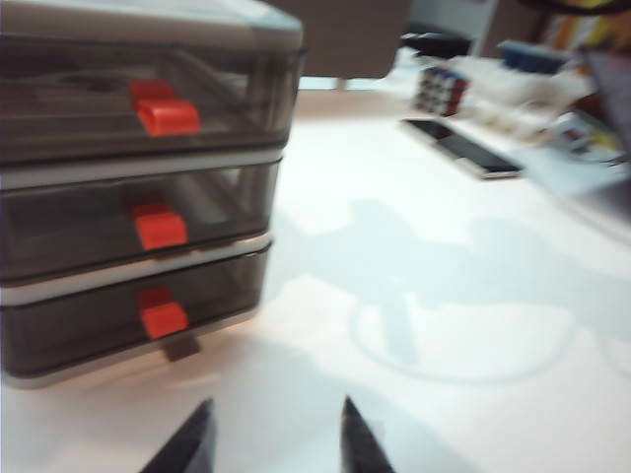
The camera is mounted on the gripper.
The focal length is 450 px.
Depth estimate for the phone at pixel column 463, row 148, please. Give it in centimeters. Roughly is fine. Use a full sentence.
Measured from the camera, the phone at pixel column 463, row 148 is 56 cm away.
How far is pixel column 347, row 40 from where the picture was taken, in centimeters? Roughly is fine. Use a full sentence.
Measured from the camera, pixel column 347, row 40 is 64 cm away.
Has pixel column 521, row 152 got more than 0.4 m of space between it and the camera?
yes
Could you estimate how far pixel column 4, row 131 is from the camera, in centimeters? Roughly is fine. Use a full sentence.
The z-distance from the camera to pixel column 4, row 131 is 14 cm.
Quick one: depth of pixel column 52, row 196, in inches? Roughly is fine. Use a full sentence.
The distance from the camera to pixel column 52, row 196 is 6 in.
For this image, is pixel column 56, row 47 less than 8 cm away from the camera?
no
